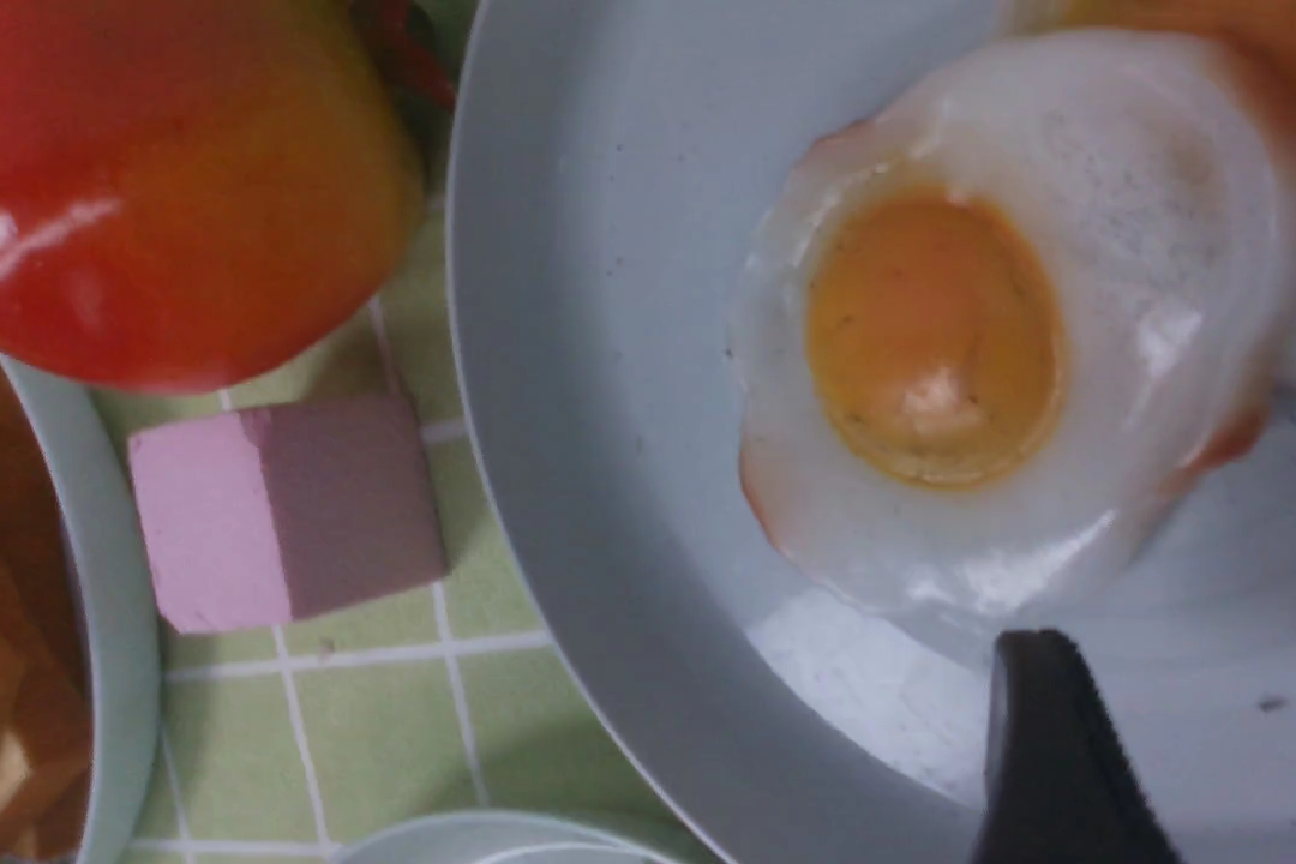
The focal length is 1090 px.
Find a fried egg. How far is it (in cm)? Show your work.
Location: (1024, 283)
Edge pixels: (732, 310), (1285, 332)
Apparent size = √((1285 − 732)² + (332 − 310)²) = 553 px
Actual size ≈ 7.3 cm
Distance = focal length × actual size / apparent size = 1090 × 7.3 / 553 = 14.4 cm
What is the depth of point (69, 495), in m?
0.224
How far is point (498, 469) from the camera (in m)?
0.177
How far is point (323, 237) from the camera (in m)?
0.159
